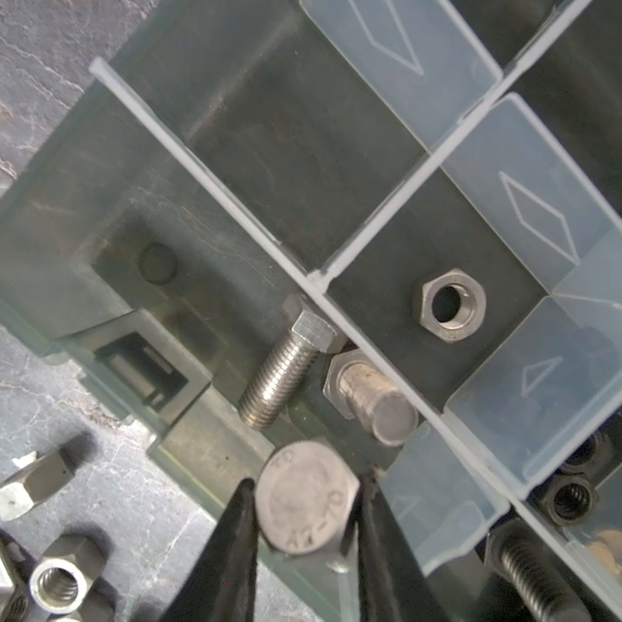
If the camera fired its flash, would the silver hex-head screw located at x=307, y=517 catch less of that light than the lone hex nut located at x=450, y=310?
no
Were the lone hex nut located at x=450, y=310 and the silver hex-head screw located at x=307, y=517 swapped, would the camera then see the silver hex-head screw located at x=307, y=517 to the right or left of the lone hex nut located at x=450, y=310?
right
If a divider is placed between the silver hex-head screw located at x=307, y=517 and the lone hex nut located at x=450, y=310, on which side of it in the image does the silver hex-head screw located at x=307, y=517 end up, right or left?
left
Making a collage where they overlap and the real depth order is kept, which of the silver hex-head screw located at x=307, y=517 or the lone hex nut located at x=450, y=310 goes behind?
the lone hex nut
